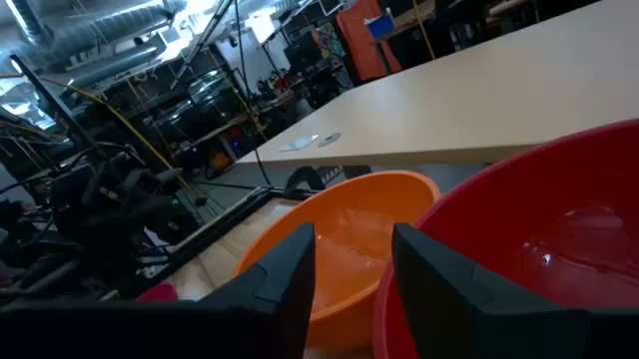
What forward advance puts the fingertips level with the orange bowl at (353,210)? 0.271 m.
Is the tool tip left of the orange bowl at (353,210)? Yes.
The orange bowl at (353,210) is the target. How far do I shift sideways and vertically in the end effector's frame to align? 0.030 m to the right, then 0.122 m down.
